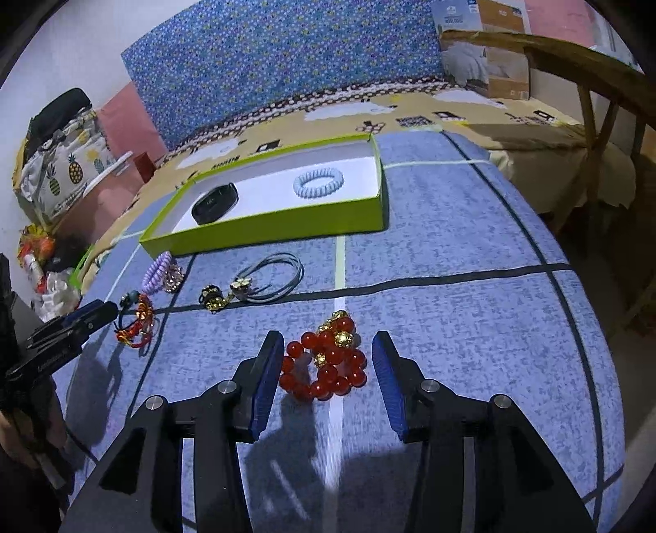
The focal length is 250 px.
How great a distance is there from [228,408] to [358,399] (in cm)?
7.3

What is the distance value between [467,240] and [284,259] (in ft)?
0.47

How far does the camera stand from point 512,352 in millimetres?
109

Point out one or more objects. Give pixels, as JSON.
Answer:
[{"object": "red bead bracelet", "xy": [328, 365]}]

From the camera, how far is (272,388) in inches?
3.54

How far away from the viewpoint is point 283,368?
5.03 inches

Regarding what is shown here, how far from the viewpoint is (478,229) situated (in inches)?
6.83

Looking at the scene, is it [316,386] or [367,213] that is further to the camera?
[367,213]

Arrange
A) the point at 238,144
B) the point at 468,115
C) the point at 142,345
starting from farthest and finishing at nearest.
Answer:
1. the point at 238,144
2. the point at 468,115
3. the point at 142,345

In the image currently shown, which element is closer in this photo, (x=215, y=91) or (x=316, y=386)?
(x=316, y=386)

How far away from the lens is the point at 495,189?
201 mm

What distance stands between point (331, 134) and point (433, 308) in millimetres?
608

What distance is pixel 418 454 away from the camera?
92mm

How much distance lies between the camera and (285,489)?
91 mm

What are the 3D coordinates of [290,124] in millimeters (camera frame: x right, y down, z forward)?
(-127, -539, 785)

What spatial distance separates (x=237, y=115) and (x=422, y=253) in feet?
4.62

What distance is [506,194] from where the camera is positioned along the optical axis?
0.19 meters

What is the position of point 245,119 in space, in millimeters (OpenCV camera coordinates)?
(-414, -799, 1068)
